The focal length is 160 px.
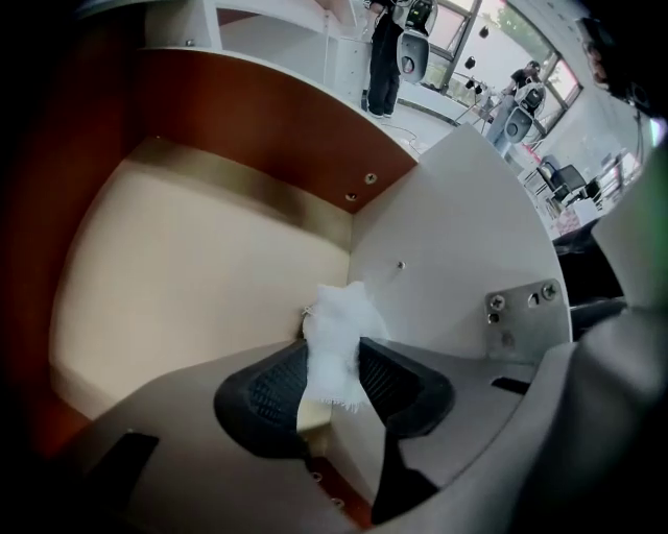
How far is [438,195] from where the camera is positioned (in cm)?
9.1

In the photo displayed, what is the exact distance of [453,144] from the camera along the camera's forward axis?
8.5 centimetres

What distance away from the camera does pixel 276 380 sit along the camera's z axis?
63mm

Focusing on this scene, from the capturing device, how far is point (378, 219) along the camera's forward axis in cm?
14.4

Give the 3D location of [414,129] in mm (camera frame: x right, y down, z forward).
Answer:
(858, -1466, 1277)

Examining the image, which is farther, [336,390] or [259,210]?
[259,210]

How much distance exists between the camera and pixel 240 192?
0.127 m

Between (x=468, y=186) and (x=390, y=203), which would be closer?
(x=468, y=186)

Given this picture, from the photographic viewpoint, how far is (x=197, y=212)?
10.6 centimetres

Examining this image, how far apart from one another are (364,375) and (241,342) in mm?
100

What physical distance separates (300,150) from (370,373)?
0.581ft

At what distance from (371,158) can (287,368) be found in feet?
0.539

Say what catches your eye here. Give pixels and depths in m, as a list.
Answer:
- desk drawer (188,272): 0.095 m

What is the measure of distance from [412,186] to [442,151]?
37mm

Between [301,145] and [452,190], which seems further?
[301,145]

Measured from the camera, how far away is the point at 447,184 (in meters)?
0.087

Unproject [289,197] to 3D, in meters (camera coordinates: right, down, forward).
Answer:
(-0.046, -0.069, 0.150)

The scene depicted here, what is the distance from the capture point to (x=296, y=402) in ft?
0.259
